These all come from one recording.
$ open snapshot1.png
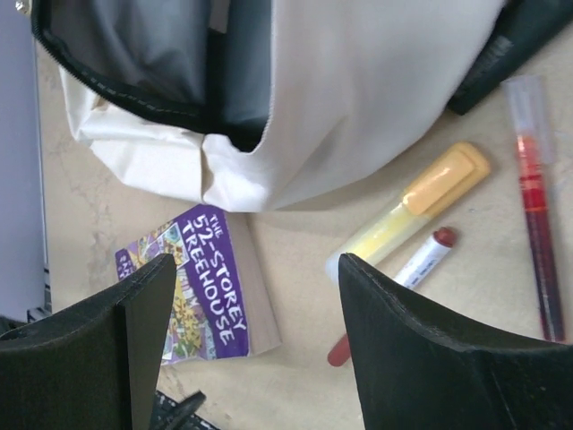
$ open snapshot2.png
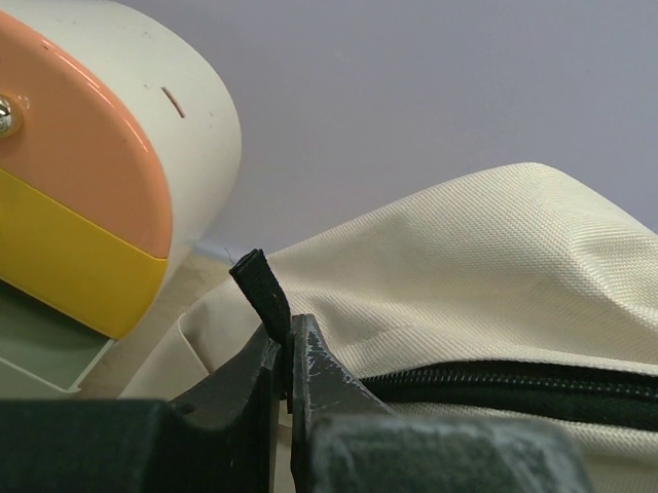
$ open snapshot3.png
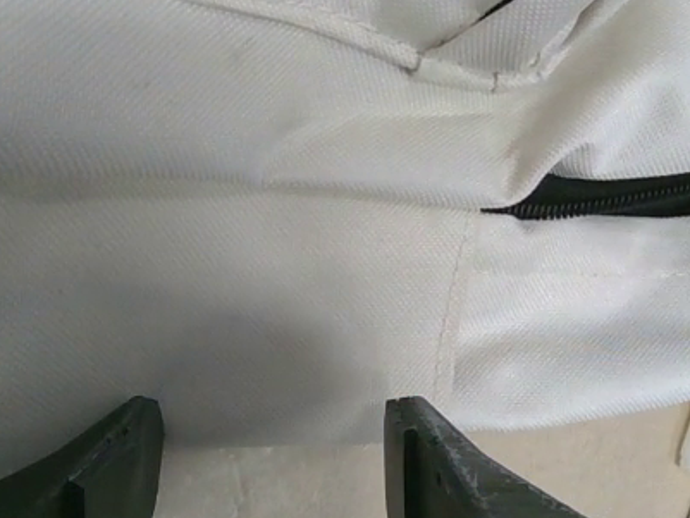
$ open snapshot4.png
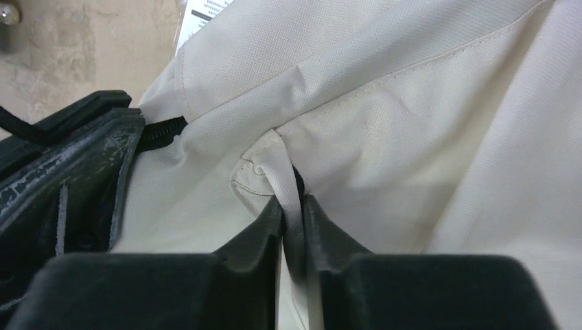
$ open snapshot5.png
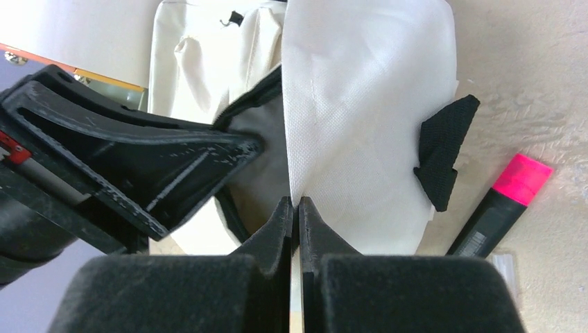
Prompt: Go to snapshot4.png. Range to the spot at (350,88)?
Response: about 0.132 m

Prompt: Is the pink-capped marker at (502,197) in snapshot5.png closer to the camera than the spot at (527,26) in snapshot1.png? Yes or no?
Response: no

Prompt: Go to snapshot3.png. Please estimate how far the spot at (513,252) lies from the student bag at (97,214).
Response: about 0.099 m

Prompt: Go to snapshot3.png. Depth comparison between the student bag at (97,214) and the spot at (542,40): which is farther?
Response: the spot at (542,40)

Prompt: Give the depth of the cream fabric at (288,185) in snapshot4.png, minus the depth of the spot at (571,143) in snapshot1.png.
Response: -0.061 m

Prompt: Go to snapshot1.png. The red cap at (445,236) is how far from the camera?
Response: about 0.220 m

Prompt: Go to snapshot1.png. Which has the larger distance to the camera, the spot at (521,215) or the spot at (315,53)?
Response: the spot at (521,215)

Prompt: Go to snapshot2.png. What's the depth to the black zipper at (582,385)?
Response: about 0.134 m

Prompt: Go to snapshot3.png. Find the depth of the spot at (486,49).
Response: about 0.151 m

